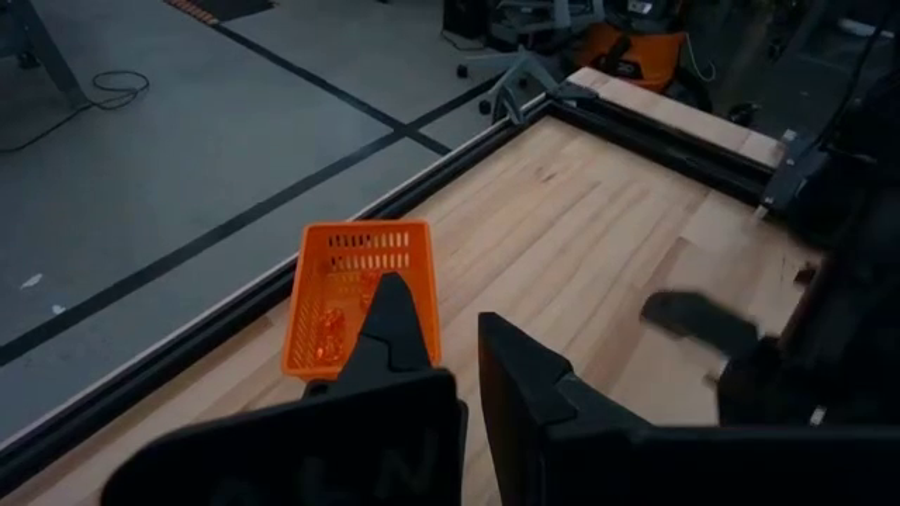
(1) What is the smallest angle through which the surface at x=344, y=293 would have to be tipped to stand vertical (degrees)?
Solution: 82 deg
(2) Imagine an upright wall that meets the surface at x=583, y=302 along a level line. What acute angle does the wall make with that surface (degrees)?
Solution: 90 deg
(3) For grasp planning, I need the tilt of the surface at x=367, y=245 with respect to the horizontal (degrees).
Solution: 81 deg
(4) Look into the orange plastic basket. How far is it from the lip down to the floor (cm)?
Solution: 5.5 cm
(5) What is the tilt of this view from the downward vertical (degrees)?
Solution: 43 deg
